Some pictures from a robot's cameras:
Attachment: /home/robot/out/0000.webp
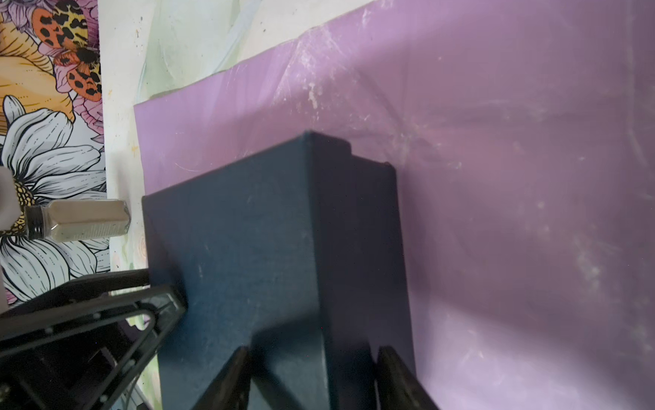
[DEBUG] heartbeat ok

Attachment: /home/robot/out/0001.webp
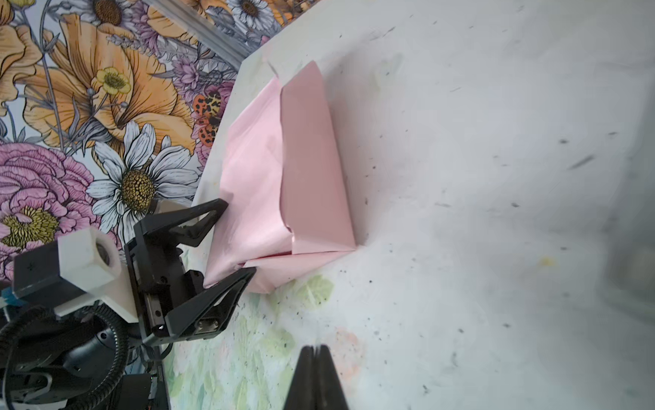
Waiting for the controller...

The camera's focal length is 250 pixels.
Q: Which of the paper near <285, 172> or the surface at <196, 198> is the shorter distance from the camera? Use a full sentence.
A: From the camera's viewpoint, the closer of the paper near <285, 172> and the surface at <196, 198> is the paper near <285, 172>.
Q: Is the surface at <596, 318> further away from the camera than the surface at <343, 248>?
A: no
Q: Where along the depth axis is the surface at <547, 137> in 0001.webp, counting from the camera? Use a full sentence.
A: The camera sees the surface at <547, 137> in 0001.webp at a depth of 15 cm.
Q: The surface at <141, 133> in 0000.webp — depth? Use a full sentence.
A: By my estimate, the surface at <141, 133> in 0000.webp is 33 cm from the camera.
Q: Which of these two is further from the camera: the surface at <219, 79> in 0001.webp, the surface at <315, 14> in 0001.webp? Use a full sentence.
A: Given the surface at <219, 79> in 0001.webp and the surface at <315, 14> in 0001.webp, the farther one from the lens is the surface at <219, 79> in 0001.webp.
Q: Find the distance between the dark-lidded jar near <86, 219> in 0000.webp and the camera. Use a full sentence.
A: From where the picture was taken, the dark-lidded jar near <86, 219> in 0000.webp is about 33 cm away.
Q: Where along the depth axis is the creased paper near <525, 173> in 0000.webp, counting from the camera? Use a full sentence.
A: In camera coordinates, the creased paper near <525, 173> in 0000.webp has a depth of 10 cm.
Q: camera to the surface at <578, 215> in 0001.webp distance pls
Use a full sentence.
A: The surface at <578, 215> in 0001.webp is at a depth of 13 cm.
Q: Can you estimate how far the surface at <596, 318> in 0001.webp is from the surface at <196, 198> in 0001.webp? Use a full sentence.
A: The distance of the surface at <196, 198> in 0001.webp from the surface at <596, 318> in 0001.webp is about 73 cm.
